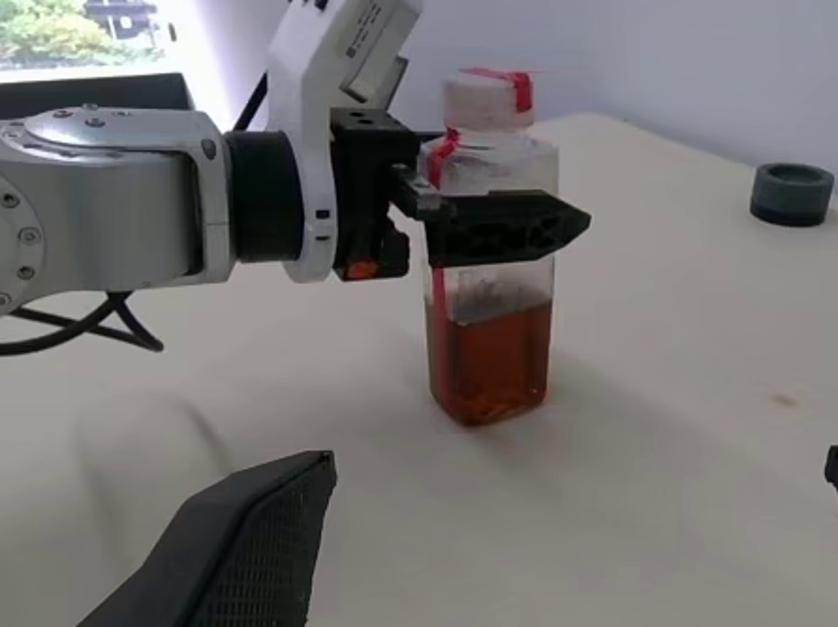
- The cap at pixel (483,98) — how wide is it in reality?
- 24 millimeters.
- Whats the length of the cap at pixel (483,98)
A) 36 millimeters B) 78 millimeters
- A
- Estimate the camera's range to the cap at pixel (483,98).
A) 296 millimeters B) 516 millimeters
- A
